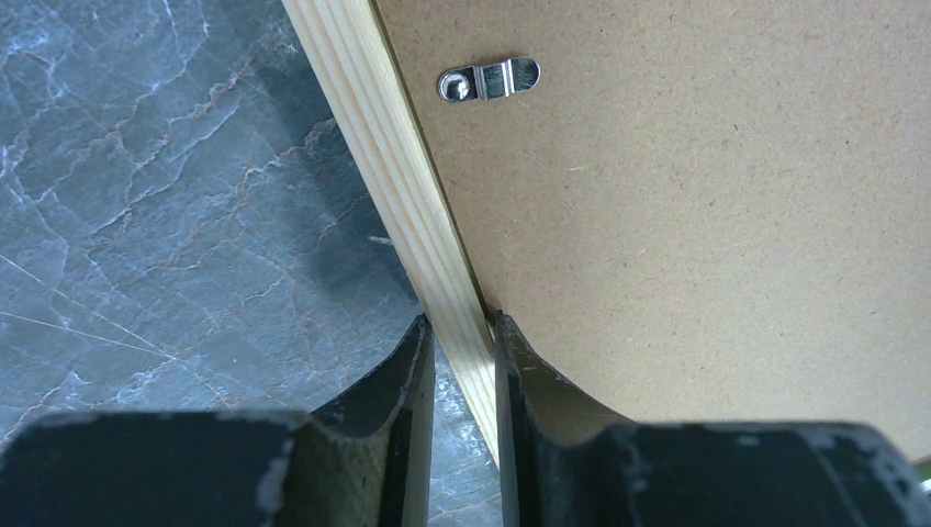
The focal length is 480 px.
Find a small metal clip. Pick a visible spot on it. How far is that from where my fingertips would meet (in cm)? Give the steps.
Where the fingertips would meet: at (466, 324), depth ≈ 14.9 cm
Small metal clip: at (493, 81), depth ≈ 11.9 cm
Ahead = object depth − fingertip depth = 11.9 − 14.9 = -3.0 cm
Right of the fingertips ≈ 0.7 cm
Down from the fingertips ≈ -6.5 cm
Distance = √(ahead² + right² + down²) = √((-3.0)² + 0.7² + (-6.5)²) = 7.2 cm
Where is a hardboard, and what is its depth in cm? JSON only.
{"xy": [690, 189], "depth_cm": 14.4}
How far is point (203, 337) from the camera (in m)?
0.15
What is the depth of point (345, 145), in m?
0.12
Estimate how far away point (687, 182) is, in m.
0.14
